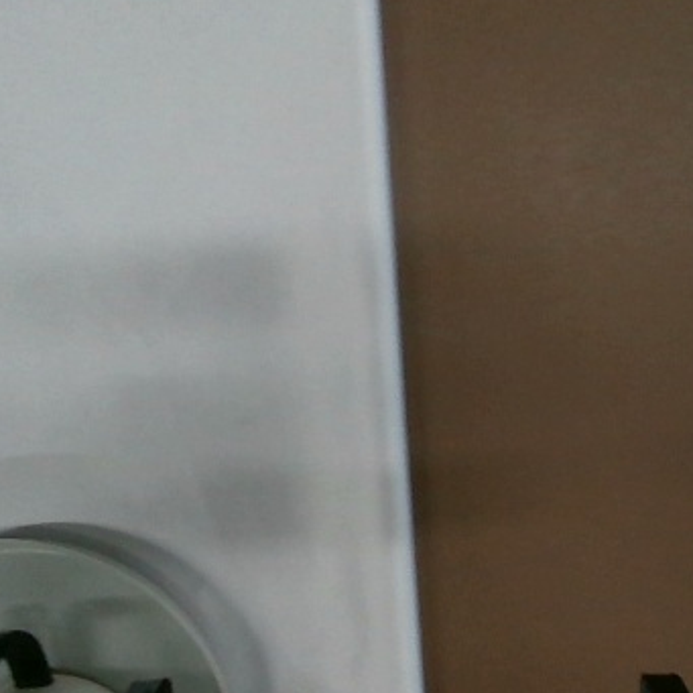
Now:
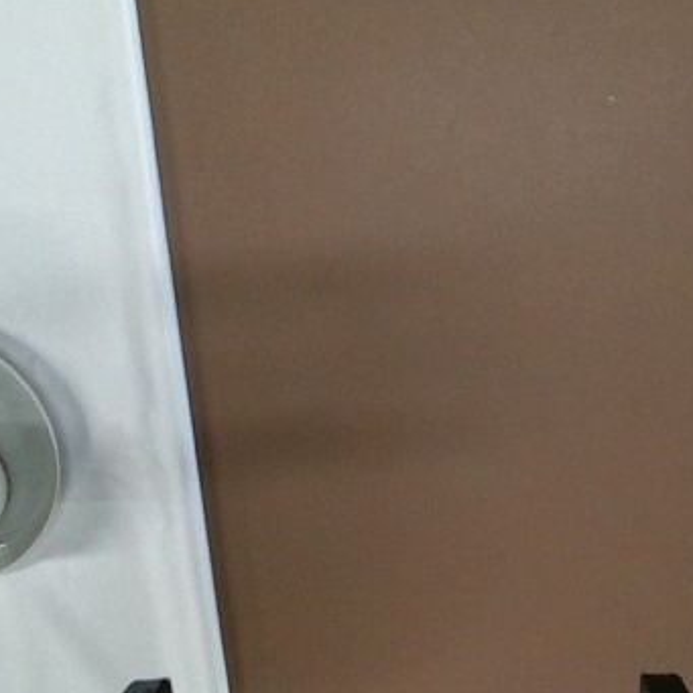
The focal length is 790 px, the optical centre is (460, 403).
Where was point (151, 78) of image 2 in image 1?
[392, 184]
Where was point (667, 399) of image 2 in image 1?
out of view
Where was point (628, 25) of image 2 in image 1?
out of view
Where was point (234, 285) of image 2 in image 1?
[495, 480]
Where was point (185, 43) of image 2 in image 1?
[446, 134]
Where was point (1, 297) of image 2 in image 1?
[156, 498]
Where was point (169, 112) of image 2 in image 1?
[416, 234]
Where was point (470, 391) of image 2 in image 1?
out of view
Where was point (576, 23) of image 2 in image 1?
out of view
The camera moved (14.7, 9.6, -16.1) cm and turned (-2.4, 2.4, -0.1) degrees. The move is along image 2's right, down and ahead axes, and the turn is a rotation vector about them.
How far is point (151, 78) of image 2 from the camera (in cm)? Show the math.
Same point in image 1: (392, 184)
Lens distortion: small
Corrected for the turn = (392, 184) rotated by (2.4, -2.4, 0.1) degrees = (358, 147)
Disparity in x = 358 - 151 = 207 px
Pixels from centre = 358 - 460 = -102 px
Depth = (focal length * move right - pixels from centre * move ahead) / disparity = (790 * 14.7 - (-102) * (-16.1)) / 207 = (11613 - 1642.2) / 207 = 9970.8 / 207 = 48.2 cm
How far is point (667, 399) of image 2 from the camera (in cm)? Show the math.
Same point in image 1: out of view, so can't triangulate
Estimated depth: about 54.6 cm
